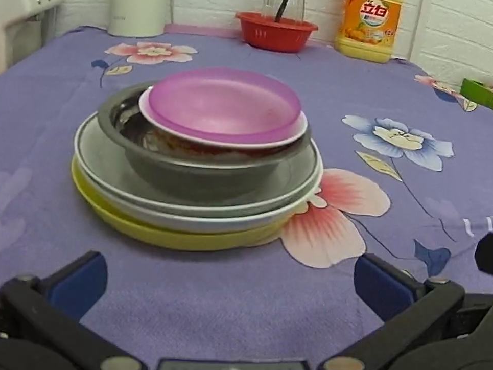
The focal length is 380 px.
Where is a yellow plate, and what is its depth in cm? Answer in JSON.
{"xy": [172, 233], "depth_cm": 20.4}
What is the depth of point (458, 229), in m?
0.266
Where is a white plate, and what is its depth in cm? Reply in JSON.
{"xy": [205, 210], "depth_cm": 19.3}
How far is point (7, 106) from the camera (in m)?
0.365
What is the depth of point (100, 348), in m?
0.064
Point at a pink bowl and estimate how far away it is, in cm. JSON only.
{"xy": [223, 110], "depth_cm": 26.0}
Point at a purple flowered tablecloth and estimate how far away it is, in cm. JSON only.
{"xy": [427, 90], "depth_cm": 66.4}
